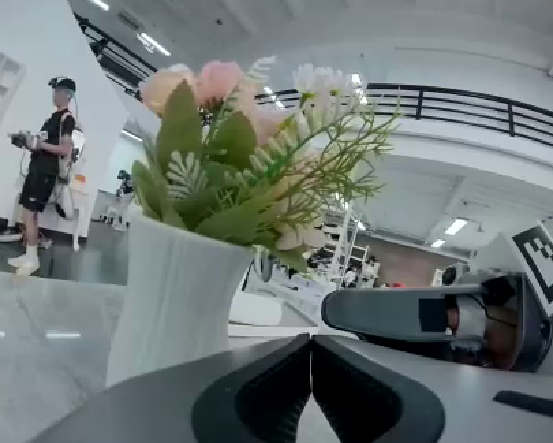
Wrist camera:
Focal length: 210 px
the spot at (423, 134) distance to camera: 203 centimeters
the spot at (287, 286) depth estimate: 297 centimeters
the spot at (490, 207) distance from viewpoint: 255 centimeters
the spot at (423, 134)–the spot at (470, 172) distance: 74 centimeters
closest to lens, the spot at (383, 246) or the spot at (448, 90): the spot at (448, 90)
the spot at (400, 153) depth value: 222 centimeters
the spot at (470, 172) camera depth: 180 centimeters
